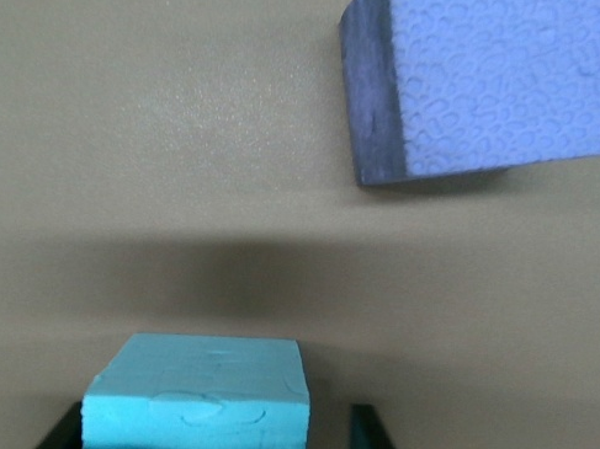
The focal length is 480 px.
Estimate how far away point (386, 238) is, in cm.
17.9
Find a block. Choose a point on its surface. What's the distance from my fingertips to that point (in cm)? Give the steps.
Where the fingertips would meet: at (225, 419), depth ≈ 16.4 cm
Block: at (195, 421), depth ≈ 12.4 cm
Forward = object depth − fingertip depth = 12.4 − 16.4 = -4.0 cm
Right of the fingertips ≈ -0.5 cm
Down from the fingertips ≈ -1.5 cm
Distance = √(forward² + right² + down²) = √((-4.0)² + (-0.5)² + (-1.5)²) = 4.3 cm
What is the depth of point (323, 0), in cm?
17.1
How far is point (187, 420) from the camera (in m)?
0.124
